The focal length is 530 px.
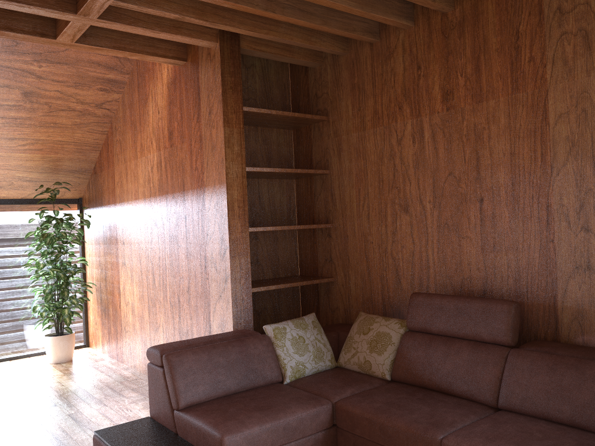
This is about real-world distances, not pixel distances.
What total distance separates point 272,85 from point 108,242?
222cm

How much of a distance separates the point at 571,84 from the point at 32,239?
4.93 m

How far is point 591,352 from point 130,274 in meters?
3.54

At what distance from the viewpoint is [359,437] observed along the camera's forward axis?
2.44 m

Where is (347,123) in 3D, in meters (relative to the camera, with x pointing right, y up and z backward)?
(0.34, 0.67, -3.58)

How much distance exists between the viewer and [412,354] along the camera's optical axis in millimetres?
2757

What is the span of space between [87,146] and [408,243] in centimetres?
326

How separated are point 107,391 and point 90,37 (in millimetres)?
2479

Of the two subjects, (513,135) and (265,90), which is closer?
(513,135)

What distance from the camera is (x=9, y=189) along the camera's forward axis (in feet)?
16.7

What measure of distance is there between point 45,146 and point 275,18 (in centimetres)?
286

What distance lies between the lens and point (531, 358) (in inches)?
90.1

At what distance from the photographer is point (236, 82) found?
329 cm

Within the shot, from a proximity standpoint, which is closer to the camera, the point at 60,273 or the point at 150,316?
the point at 150,316

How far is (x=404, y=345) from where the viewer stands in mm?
2833

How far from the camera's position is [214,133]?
332 cm

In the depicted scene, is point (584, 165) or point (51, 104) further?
point (51, 104)

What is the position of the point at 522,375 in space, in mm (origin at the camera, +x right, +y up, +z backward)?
(972, -659, -2277)

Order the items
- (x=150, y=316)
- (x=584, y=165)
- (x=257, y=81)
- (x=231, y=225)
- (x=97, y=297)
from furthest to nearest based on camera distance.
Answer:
(x=97, y=297) > (x=150, y=316) > (x=257, y=81) > (x=231, y=225) > (x=584, y=165)

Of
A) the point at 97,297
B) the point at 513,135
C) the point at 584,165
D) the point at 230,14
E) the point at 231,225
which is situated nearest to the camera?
the point at 584,165

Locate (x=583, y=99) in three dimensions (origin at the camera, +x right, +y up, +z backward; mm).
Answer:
(1282, 556, -2357)

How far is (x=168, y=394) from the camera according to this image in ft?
8.64

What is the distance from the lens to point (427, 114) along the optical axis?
10.00ft
